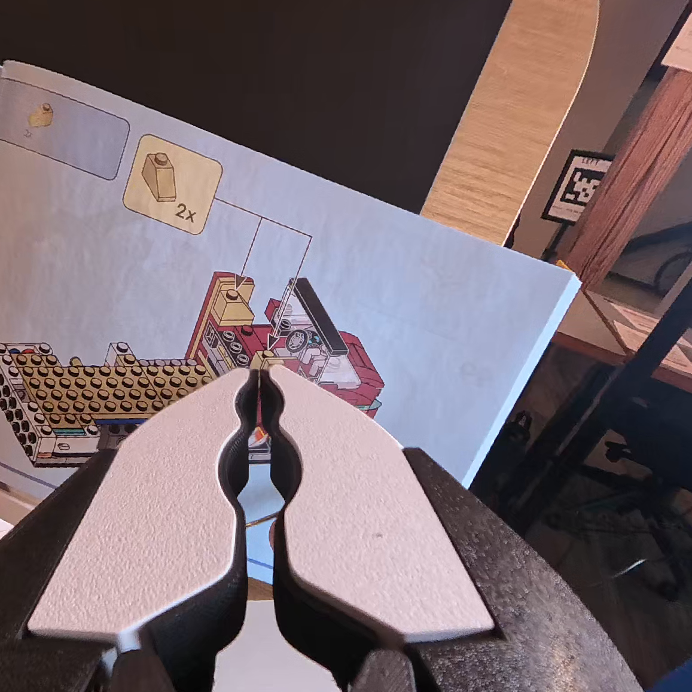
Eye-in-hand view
Estimate the distance between the camera and the instruction booklet at (402, 276).
Answer:
0.149 m
Please estimate how far the surface at (601, 447) lies from the instruction booklet at (402, 276).
Answer:
2.239 m
Can you tell me whether the surface at (145, 485) or the surface at (328, 193) is closer to the camera?
Answer:
The surface at (145, 485)
What distance separates the surface at (543, 226) from the camera?
Answer:
2.980 m
